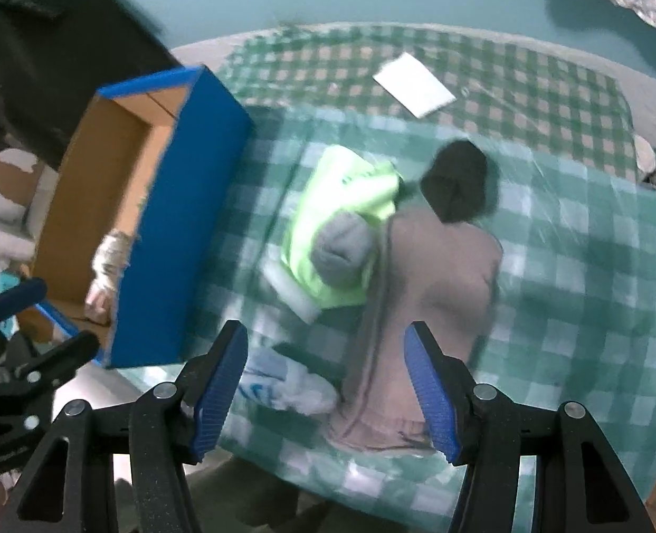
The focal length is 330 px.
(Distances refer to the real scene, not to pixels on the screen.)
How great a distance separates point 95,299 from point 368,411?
0.341 m

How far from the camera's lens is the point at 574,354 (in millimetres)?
228

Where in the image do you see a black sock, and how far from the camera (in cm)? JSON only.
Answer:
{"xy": [459, 182], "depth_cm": 24.0}

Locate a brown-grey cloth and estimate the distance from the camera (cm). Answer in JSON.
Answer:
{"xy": [425, 306], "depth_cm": 23.6}

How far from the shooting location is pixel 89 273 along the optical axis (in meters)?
0.398

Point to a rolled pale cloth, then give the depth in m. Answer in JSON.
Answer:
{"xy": [109, 261], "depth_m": 0.334}

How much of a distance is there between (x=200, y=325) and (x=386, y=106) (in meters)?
0.626

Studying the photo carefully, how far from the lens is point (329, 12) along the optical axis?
67.8 cm

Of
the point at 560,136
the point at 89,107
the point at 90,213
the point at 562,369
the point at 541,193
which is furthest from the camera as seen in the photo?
the point at 560,136

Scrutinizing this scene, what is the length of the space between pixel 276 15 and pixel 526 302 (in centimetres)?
94.2

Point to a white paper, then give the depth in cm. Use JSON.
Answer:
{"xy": [414, 84], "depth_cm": 66.5}

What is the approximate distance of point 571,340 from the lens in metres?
0.231

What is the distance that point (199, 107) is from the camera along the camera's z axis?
0.904 ft

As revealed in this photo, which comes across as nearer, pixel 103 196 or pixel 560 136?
pixel 103 196

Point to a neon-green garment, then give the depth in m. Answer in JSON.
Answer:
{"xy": [340, 206], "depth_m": 0.288}

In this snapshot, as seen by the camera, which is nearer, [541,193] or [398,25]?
[541,193]

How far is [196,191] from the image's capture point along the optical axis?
0.307 metres

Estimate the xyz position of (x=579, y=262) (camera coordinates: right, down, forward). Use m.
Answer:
(0.237, 0.000, 0.241)

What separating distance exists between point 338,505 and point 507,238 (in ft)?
1.001

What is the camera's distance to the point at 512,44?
582 mm

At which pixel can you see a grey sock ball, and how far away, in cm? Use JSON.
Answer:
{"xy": [343, 250], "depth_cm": 26.1}

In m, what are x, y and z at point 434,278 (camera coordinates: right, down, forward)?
(0.082, 0.010, 0.244)

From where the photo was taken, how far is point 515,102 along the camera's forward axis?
604 millimetres
